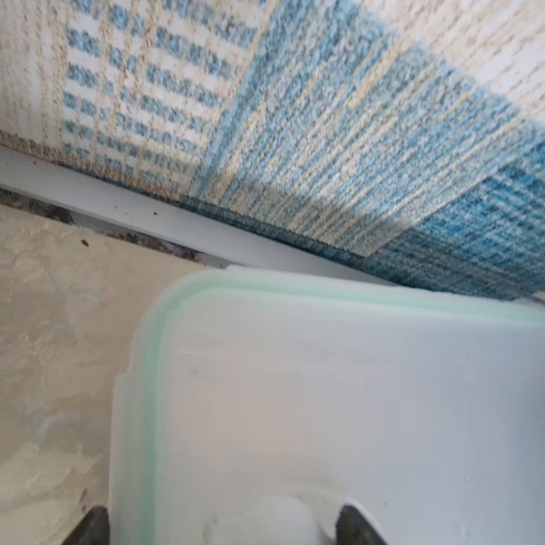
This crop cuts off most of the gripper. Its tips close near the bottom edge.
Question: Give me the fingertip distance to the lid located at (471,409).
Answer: 0.103 metres

